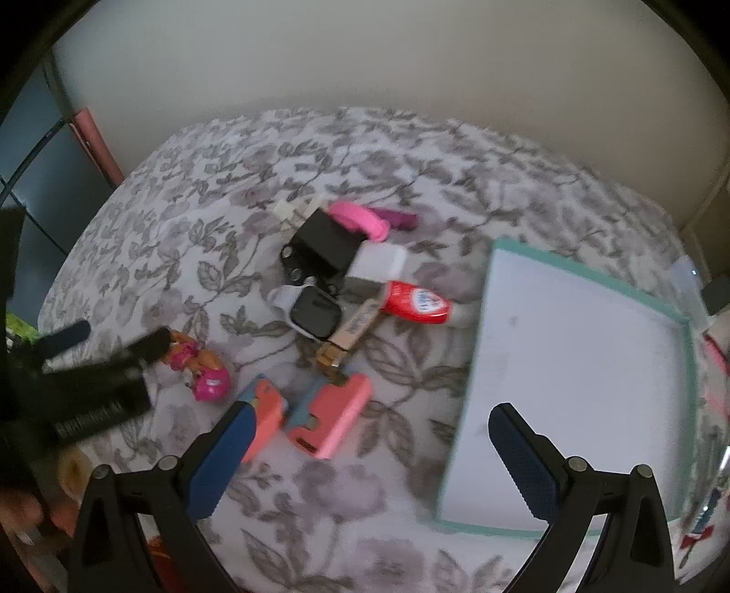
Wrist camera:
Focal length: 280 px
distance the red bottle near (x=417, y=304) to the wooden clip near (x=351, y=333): 53 millimeters
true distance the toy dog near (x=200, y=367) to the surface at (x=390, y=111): 507 millimeters
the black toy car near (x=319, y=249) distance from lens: 230 millimeters
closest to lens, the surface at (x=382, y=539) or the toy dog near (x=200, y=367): The surface at (x=382, y=539)
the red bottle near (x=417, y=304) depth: 205 millimeters
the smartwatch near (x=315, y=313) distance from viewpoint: 198 millimeters
